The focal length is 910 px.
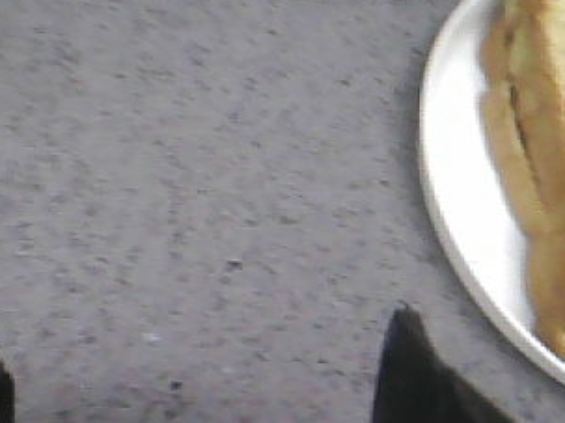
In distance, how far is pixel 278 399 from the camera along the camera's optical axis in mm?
263

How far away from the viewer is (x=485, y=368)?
0.287 meters

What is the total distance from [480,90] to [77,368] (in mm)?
175

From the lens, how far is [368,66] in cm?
32.6

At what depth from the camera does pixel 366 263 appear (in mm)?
291

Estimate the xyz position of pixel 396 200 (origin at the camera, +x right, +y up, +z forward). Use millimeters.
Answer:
(37, 4, 305)

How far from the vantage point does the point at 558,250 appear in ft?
0.943

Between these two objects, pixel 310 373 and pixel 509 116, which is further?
pixel 509 116

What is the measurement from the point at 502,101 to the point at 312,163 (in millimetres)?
68

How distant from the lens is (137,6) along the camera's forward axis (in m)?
0.307

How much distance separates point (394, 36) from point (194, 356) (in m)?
0.145

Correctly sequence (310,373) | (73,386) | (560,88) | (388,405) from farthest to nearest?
(560,88), (310,373), (73,386), (388,405)

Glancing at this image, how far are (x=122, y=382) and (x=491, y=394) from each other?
4.42 inches

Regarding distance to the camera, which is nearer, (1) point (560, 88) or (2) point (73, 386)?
(2) point (73, 386)

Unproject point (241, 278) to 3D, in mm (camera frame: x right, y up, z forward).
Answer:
(-12, -20, 276)

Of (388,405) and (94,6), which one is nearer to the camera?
(388,405)

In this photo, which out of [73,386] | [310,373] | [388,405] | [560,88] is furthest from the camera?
[560,88]

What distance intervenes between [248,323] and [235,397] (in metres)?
0.023

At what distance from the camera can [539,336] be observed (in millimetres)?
288

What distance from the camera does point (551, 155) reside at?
0.960 feet

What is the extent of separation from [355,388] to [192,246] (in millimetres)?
64

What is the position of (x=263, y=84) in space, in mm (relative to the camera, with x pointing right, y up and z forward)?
(-6, 43, 309)

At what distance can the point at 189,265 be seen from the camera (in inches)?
10.72
